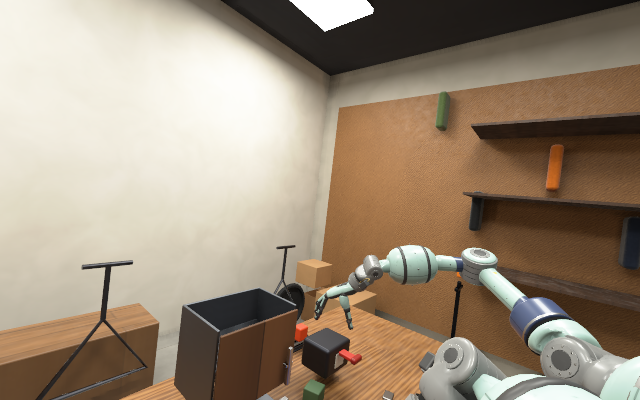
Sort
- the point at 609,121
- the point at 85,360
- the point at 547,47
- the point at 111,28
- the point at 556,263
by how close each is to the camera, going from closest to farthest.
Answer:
the point at 85,360, the point at 609,121, the point at 111,28, the point at 556,263, the point at 547,47

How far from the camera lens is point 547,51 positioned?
2353mm

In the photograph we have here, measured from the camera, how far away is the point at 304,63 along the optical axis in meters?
3.46

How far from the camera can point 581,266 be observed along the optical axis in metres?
2.06

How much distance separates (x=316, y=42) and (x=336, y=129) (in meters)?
1.08

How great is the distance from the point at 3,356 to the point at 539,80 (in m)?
3.81

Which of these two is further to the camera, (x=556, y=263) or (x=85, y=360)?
(x=556, y=263)

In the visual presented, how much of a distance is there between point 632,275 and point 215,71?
12.090 ft

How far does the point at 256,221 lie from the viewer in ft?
10.24

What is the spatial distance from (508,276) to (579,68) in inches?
70.80

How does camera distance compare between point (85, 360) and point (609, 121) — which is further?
point (609, 121)

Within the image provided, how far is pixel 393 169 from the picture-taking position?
307.3cm

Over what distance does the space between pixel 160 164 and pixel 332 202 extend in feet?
6.61

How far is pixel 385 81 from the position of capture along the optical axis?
331.6 centimetres

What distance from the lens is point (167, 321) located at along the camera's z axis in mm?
2461

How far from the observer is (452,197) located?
8.748 feet

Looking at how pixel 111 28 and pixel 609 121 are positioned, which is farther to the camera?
pixel 111 28

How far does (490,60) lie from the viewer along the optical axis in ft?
8.60

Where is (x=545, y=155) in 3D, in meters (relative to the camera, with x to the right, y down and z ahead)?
(1.856, -0.366, 2.240)

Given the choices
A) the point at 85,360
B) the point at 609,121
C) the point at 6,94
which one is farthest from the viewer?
the point at 609,121

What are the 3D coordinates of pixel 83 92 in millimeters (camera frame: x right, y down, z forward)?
(-1630, -741, 1875)

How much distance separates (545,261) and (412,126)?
171.3 centimetres

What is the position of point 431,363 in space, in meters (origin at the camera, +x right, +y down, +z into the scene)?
(0.149, 0.218, 0.363)
